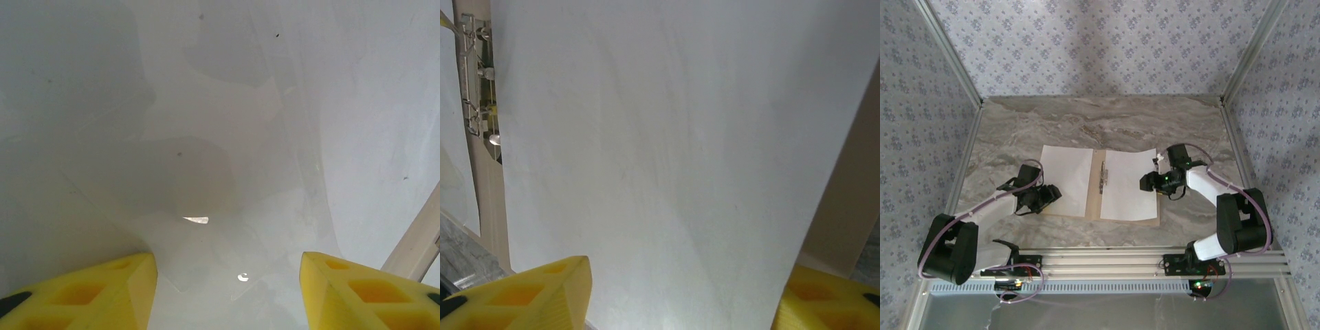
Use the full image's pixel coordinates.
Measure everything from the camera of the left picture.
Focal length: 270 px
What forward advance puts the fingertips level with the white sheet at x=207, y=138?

0.015 m

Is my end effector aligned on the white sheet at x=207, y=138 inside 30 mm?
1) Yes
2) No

2) No

